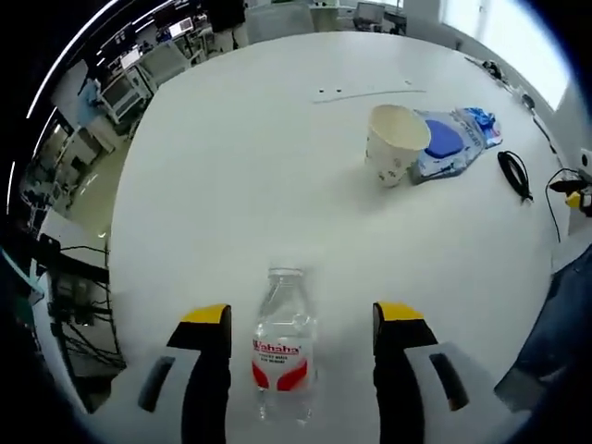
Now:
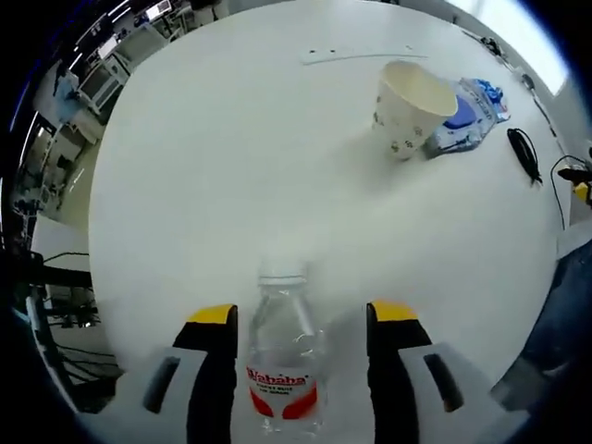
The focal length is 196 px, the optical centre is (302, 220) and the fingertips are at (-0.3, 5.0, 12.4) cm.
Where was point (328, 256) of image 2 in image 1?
[323, 268]
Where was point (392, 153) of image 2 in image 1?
[380, 181]
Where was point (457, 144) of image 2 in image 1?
[442, 171]
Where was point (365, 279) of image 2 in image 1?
[357, 290]
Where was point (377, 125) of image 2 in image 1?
[368, 159]
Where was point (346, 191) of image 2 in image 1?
[341, 213]
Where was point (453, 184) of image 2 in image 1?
[436, 206]
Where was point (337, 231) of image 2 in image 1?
[332, 246]
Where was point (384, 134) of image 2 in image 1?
[372, 166]
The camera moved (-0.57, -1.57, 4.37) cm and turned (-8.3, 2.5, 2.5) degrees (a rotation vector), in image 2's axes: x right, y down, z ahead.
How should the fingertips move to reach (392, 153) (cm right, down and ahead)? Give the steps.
Match in image 1: (380, 181)
Lens distortion: too large to triangulate
Depth ≈ 16.2 cm
Right of the camera ≈ 8.5 cm
Down from the camera ≈ -6.3 cm
From the fingertips = (right, down, depth) - fingertips = (8.5, -6.3, 16.2) - (-0.3, 5.0, 12.4) = (8.8, -11.3, 3.8) cm
Would closing now pinch that exact spot? no
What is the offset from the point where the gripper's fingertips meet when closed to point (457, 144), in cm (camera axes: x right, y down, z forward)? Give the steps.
Match in image 1: (442, 171)
Lens distortion: too large to triangulate
Depth ≈ 16.5 cm
Right of the camera ≈ 18.5 cm
Down from the camera ≈ -9.0 cm
From the fingertips = (right, down, depth) - fingertips = (18.5, -9.0, 16.5) - (-0.3, 5.0, 12.4) = (18.8, -14.0, 4.1) cm
Would closing now pinch that exact spot? no
